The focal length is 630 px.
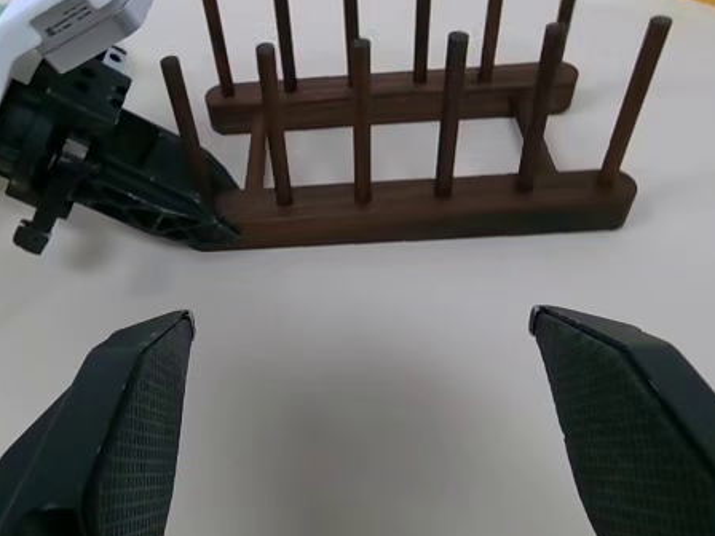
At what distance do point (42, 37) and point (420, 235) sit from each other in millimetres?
171

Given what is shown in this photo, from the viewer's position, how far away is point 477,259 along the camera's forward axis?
28.4 cm

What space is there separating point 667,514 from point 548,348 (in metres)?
0.04

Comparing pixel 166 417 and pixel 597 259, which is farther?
pixel 597 259

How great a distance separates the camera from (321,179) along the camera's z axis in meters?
0.32

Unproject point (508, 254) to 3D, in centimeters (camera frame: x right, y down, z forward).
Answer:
(6.5, -0.6, 28.6)

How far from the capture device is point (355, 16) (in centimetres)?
32.5

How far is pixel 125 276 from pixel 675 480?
0.25 m

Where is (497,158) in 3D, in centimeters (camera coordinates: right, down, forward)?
(7.1, -5.6, 33.3)

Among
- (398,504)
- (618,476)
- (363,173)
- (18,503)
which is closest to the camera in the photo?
(18,503)

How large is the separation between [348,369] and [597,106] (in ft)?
0.73

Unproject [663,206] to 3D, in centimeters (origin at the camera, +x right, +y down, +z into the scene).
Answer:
(14.0, -2.8, 30.5)

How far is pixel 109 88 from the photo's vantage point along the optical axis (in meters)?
0.25

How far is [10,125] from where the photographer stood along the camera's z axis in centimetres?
23.0

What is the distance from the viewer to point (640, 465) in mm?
76

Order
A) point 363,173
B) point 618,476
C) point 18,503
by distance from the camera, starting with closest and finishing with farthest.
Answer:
point 18,503
point 618,476
point 363,173

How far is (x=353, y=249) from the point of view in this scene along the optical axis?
288mm

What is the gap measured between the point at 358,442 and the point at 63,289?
15.2cm

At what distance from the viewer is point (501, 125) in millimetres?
355

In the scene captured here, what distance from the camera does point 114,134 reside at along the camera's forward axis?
0.848 feet

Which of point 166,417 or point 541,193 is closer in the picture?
point 166,417

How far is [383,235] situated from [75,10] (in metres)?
0.15

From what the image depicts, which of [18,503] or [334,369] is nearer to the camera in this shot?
[18,503]
